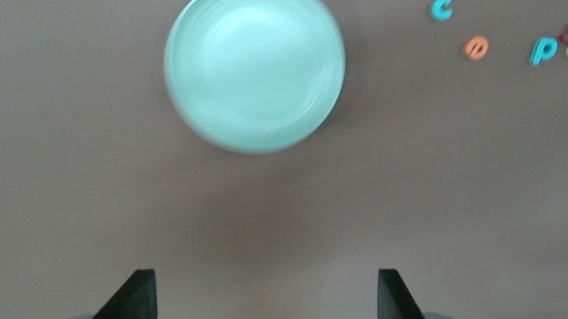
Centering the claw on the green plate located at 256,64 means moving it 0.031 m left and 0.120 m up.
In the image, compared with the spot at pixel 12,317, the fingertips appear higher.
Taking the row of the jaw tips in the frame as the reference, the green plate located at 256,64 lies above it.
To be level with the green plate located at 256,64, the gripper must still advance 0.285 m.
